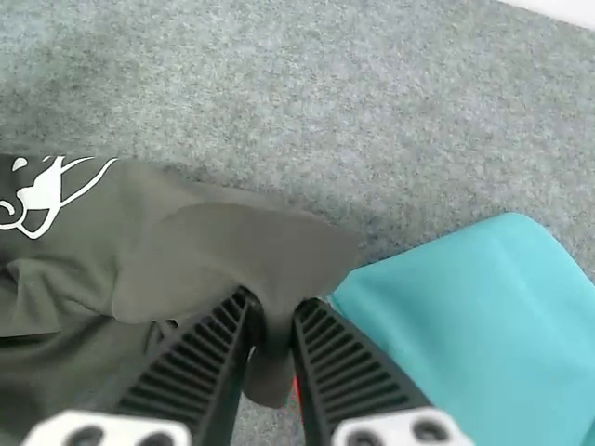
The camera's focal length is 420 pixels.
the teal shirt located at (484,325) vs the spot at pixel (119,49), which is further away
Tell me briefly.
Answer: the spot at pixel (119,49)
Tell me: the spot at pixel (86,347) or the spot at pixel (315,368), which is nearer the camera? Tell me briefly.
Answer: The spot at pixel (315,368), by the look of it.
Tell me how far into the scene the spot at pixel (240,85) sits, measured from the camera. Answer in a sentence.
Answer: It's about 0.319 m away.
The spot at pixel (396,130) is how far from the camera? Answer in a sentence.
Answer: The depth is 0.334 m.
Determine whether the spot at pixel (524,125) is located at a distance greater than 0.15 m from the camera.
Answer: yep
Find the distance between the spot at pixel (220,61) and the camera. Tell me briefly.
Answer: Around 0.322 m.
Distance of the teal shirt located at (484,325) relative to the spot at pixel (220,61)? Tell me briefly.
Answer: Somewhere around 0.260 m.
